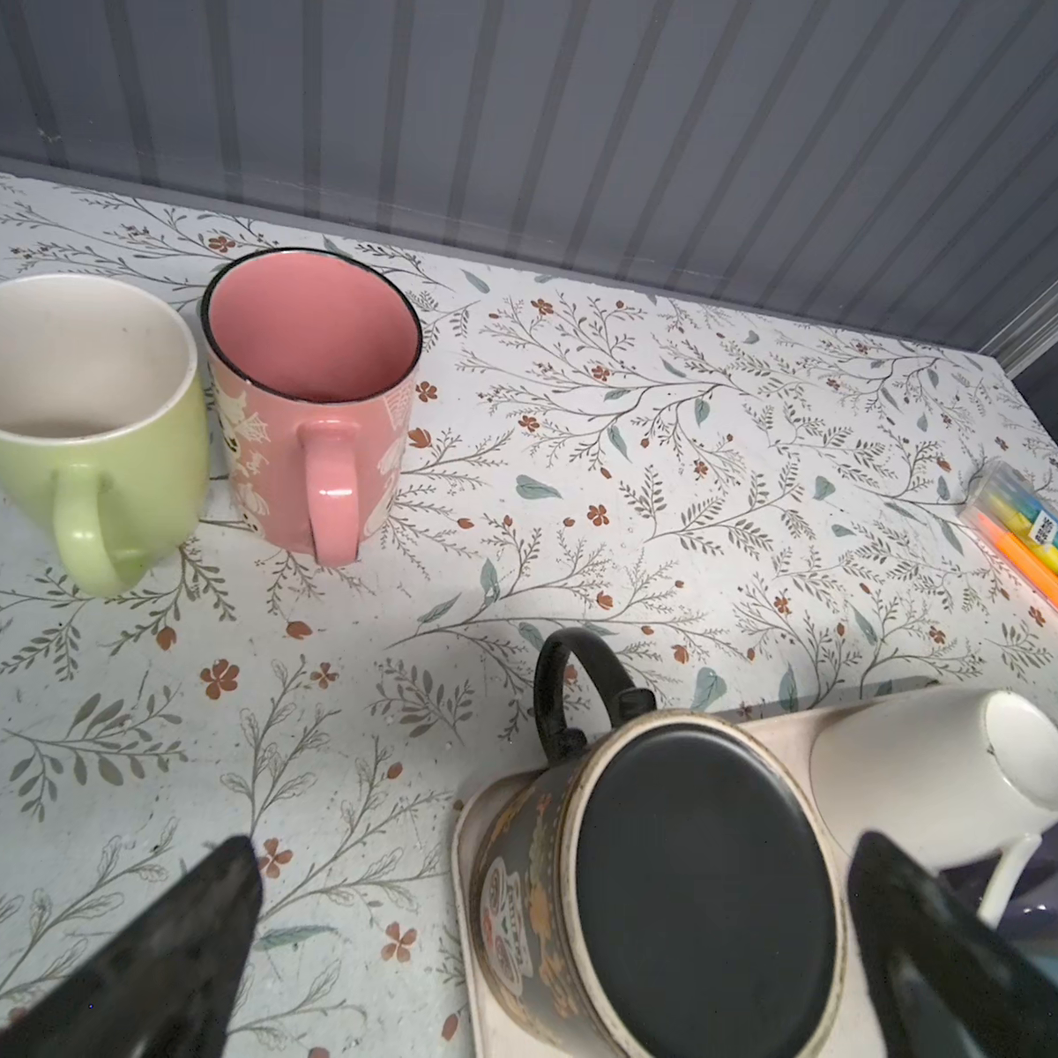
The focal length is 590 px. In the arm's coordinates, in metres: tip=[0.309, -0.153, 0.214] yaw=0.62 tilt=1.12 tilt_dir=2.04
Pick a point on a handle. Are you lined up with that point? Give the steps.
Handle: at (326, 438)
Going straight down, the gripper lands at: (402, 951)
Error right in the picture: about -0.063 m
Error up in the picture: about 0.148 m
Picture right, in the arm's axes = (cos(yaw), sin(yaw)) = (cos(0.62), sin(0.62)) = (0.814, 0.581)
Picture up, in the arm's axes = (-sin(yaw), cos(yaw)) = (-0.581, 0.814)
Move = error right * picture right + error up * picture up = -0.063 * (0.814, 0.581) + 0.148 * (-0.581, 0.814) = (-0.137, 0.084) m
New position = tip + move = (0.309, -0.153) + (-0.137, 0.084) = (0.172, -0.069) m
Distance to move = sqrt((-0.137)^2 + 0.084^2) = 0.161 m
Lined up (within 0.02 m)? 0.161 >= 0.02, so no
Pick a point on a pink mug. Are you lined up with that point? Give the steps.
Pink mug: at (315, 332)
Going straight down, the gripper lands at: (402, 951)
Error right in the picture: about -0.087 m
Error up in the picture: about 0.236 m
Picture right, in the arm's axes = (cos(yaw), sin(yaw)) = (cos(0.62), sin(0.62)) = (0.814, 0.581)
Picture up, in the arm's axes = (-sin(yaw), cos(yaw)) = (-0.581, 0.814)
Move = error right * picture right + error up * picture up = -0.087 * (0.814, 0.581) + 0.236 * (-0.581, 0.814) = (-0.208, 0.142) m
New position = tip + move = (0.309, -0.153) + (-0.208, 0.142) = (0.101, -0.011) m
Distance to move = sqrt((-0.208)^2 + 0.142^2) = 0.252 m
Lined up (within 0.02 m)? 0.252 >= 0.02, so no
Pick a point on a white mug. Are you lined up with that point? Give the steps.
White mug: at (949, 769)
Going straight down, the gripper lands at: (402, 951)
Error right in the picture: about 0.231 m
Error up in the picture: about 0.064 m
Picture right, in the arm's axes = (cos(yaw), sin(yaw)) = (cos(0.62), sin(0.62)) = (0.814, 0.581)
Picture up, in the arm's axes = (-sin(yaw), cos(yaw)) = (-0.581, 0.814)
Move = error right * picture right + error up * picture up = 0.231 * (0.814, 0.581) + 0.064 * (-0.581, 0.814) = (0.151, 0.186) m
New position = tip + move = (0.309, -0.153) + (0.151, 0.186) = (0.460, 0.033) m
Distance to move = sqrt(0.151^2 + 0.186^2) = 0.240 m
Lined up (within 0.02 m)? 0.240 >= 0.02, so no
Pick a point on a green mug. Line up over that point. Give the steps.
Green mug: at (62, 361)
Going straight down, the gripper lands at: (402, 951)
Error right in the picture: about -0.182 m
Error up in the picture: about 0.195 m
Picture right, in the arm's axes = (cos(yaw), sin(yaw)) = (cos(0.62), sin(0.62)) = (0.814, 0.581)
Picture up, in the arm's axes = (-sin(yaw), cos(yaw)) = (-0.581, 0.814)
Move = error right * picture right + error up * picture up = -0.182 * (0.814, 0.581) + 0.195 * (-0.581, 0.814) = (-0.261, 0.053) m
New position = tip + move = (0.309, -0.153) + (-0.261, 0.053) = (0.048, -0.100) m
Distance to move = sqrt((-0.261)^2 + 0.053^2) = 0.266 m
Lined up to begin with (within 0.02 m)? 0.266 >= 0.02, so no
